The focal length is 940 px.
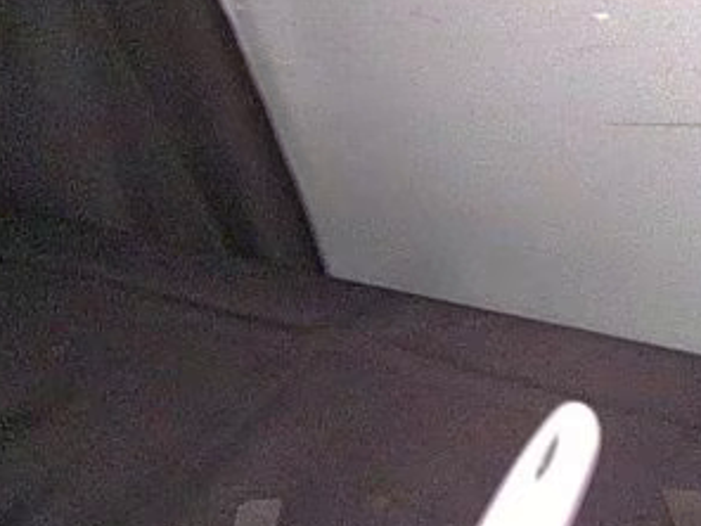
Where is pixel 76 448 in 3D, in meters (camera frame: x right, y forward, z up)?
(-0.139, 0.493, -0.094)

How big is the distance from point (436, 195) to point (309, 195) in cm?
18.4

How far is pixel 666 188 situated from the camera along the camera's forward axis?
0.722m

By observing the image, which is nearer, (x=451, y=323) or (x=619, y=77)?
(x=451, y=323)

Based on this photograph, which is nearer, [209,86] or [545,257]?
[545,257]

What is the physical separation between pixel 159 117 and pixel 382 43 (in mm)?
261

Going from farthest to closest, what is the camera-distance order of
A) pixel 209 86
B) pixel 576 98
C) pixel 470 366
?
pixel 209 86
pixel 576 98
pixel 470 366

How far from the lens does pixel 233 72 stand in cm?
92.7

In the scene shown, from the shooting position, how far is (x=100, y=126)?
94.1 cm

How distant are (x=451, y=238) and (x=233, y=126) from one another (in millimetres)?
249

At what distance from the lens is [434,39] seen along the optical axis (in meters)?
0.785

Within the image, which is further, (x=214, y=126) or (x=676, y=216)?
(x=214, y=126)

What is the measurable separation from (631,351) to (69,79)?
0.674m

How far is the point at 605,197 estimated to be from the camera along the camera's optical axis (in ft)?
2.515

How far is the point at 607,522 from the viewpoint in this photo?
0.351 m

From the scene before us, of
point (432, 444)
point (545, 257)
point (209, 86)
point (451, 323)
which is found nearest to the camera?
point (432, 444)

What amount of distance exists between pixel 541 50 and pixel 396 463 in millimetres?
422

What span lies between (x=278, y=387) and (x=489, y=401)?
0.376 feet

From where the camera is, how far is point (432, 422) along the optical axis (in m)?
0.423

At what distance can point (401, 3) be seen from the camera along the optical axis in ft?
2.579

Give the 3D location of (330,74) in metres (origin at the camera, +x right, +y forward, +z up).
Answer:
(-0.019, 0.896, 0.183)

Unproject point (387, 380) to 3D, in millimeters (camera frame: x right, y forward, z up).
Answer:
(18, 456, -56)

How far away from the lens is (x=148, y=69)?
92.8 cm
